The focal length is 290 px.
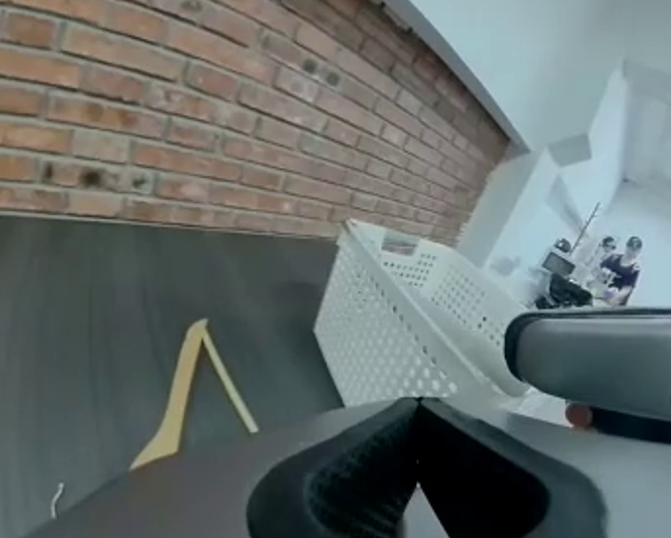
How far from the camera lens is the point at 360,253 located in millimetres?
395

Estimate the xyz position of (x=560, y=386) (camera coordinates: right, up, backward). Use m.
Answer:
(0.065, -0.037, -0.069)

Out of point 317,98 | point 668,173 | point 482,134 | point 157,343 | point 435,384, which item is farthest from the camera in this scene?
point 668,173

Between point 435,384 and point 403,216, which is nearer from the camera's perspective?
point 435,384

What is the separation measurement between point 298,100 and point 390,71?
11.69 inches

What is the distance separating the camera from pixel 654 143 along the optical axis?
232.2cm

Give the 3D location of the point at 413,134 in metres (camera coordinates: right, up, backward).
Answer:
(0.250, 0.461, -0.916)

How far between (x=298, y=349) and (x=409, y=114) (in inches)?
31.04

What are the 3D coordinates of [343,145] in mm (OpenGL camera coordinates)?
(13, 351, -810)

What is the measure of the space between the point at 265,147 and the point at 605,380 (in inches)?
29.81

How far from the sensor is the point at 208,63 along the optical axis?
0.52 metres

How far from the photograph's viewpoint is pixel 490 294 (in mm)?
468

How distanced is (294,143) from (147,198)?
364 mm

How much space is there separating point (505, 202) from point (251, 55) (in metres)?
1.30

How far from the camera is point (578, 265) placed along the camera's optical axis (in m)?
1.96

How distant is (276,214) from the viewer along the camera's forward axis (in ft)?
2.69

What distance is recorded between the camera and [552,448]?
5.7 centimetres

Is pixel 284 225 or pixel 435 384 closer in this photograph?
pixel 435 384

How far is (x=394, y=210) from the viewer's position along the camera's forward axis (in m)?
1.08

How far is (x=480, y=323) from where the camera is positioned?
1.557ft

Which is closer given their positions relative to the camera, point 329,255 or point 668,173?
point 329,255

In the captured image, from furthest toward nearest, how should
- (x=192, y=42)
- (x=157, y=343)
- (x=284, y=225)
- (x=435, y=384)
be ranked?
(x=284, y=225)
(x=192, y=42)
(x=157, y=343)
(x=435, y=384)

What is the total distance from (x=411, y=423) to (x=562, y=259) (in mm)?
2736
